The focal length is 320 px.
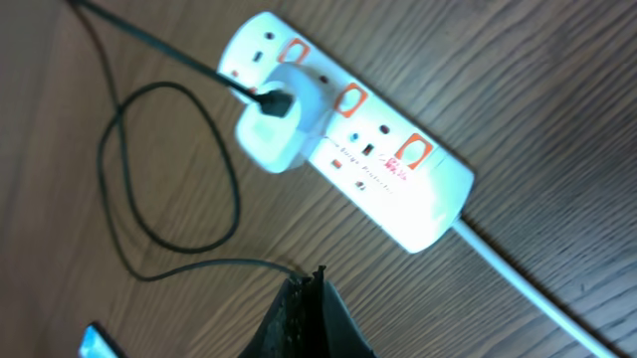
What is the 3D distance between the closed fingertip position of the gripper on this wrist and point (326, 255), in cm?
18.1

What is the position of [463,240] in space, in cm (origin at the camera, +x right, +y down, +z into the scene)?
(10.2, 4.3, 22.3)

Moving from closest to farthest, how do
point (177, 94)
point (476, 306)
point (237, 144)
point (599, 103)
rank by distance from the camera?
point (599, 103)
point (476, 306)
point (237, 144)
point (177, 94)

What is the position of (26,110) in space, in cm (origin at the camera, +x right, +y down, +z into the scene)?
(-39.8, -9.2, 44.0)

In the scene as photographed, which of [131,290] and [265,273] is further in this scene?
[131,290]

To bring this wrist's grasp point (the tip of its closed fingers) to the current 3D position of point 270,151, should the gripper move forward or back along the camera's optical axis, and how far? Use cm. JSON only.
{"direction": "forward", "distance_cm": 11.5}

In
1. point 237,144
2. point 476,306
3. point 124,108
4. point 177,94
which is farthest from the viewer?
point 124,108

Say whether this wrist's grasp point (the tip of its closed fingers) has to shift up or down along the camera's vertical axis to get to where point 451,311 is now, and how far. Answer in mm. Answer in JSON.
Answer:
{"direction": "down", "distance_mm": 63}

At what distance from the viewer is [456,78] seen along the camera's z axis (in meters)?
0.208

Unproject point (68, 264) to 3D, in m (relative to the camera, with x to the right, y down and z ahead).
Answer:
(-0.359, 0.126, 0.464)

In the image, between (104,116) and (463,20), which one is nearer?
(463,20)

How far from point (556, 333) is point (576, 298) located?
2.8 cm

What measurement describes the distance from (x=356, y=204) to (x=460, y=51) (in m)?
0.128

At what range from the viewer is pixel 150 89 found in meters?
0.330

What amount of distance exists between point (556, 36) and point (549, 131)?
0.178ft

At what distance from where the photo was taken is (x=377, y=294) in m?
0.259

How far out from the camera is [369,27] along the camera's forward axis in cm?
22.6

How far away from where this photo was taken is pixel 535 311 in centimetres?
21.1

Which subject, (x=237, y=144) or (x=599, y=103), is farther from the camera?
(x=237, y=144)

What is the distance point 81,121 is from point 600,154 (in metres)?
0.500

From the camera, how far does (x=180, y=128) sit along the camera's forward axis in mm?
321

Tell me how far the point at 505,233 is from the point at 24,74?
58.1 cm

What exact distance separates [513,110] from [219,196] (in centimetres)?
25.2

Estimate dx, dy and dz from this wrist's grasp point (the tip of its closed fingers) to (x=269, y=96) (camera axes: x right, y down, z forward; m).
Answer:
(-0.026, -0.081, 0.089)

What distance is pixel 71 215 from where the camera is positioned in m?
0.438

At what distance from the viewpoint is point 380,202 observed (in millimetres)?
218

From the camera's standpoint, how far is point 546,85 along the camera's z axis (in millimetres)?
188
